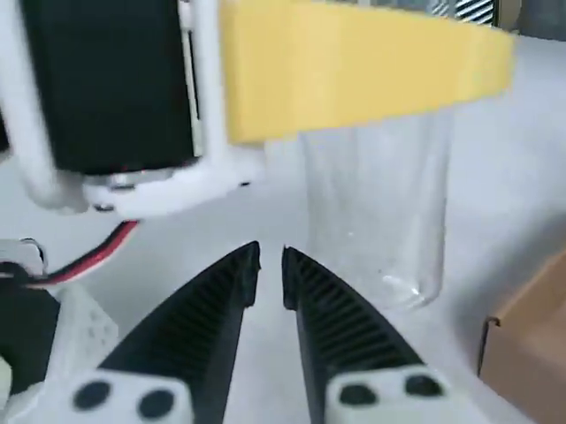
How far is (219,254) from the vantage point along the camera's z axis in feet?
1.04

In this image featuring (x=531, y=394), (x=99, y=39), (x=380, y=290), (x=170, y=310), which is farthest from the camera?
(x=380, y=290)

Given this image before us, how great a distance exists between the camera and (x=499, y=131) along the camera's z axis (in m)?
0.37

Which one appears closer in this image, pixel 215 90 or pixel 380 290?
pixel 215 90

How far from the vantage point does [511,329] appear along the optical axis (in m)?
0.20

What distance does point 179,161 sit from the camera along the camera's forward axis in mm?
77

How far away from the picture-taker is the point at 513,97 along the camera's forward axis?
41.6cm

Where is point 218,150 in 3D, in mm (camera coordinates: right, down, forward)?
(-14, -12, 79)

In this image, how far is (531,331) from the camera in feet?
0.71

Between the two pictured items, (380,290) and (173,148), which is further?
(380,290)

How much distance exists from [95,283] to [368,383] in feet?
0.97

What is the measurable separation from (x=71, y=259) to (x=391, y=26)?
35.4 centimetres

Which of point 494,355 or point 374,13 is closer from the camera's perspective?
point 374,13

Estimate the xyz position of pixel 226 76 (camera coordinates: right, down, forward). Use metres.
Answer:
(-0.012, -0.025, 0.074)

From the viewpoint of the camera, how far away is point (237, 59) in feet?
0.24

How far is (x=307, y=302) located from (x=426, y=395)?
0.124ft

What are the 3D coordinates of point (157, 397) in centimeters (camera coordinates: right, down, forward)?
(-2.5, 3.5, 7.4)

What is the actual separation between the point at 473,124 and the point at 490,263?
18.5 cm

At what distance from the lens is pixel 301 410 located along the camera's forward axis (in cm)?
21.1

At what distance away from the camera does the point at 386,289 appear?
10.42 inches

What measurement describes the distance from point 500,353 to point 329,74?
173 millimetres

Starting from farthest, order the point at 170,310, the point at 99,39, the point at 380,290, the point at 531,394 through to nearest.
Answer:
the point at 380,290 > the point at 531,394 > the point at 170,310 > the point at 99,39

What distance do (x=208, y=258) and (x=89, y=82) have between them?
25.6cm
